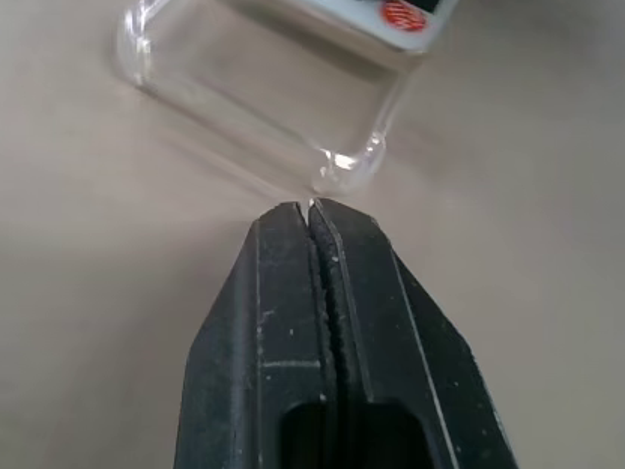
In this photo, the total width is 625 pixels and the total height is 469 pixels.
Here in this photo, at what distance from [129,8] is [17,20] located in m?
0.025

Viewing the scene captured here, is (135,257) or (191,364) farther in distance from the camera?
(135,257)

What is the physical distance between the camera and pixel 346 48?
0.140 metres

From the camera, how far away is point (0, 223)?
0.307ft

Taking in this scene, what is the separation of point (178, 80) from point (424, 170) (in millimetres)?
58

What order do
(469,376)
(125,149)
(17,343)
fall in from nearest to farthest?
(469,376), (17,343), (125,149)

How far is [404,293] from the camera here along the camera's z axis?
0.070 meters

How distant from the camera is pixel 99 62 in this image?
118 millimetres

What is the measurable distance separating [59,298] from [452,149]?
0.094 meters

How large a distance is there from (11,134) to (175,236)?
3.6 centimetres

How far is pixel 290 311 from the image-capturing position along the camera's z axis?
0.068 m

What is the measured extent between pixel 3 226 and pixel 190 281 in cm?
3.2

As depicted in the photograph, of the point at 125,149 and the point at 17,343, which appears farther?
the point at 125,149

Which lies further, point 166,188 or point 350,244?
point 166,188

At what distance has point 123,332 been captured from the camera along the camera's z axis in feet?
0.300

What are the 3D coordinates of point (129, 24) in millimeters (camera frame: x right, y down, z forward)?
(-40, -46, 125)

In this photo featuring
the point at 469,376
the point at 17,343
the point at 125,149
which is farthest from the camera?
the point at 125,149

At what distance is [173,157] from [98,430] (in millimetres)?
53

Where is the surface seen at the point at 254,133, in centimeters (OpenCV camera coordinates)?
(-1.2, -2.1, 12.3)

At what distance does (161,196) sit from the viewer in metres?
0.108

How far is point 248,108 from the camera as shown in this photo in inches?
4.93

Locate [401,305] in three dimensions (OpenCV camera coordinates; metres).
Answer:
(0.010, 0.008, 0.068)

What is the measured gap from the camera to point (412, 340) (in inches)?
2.56
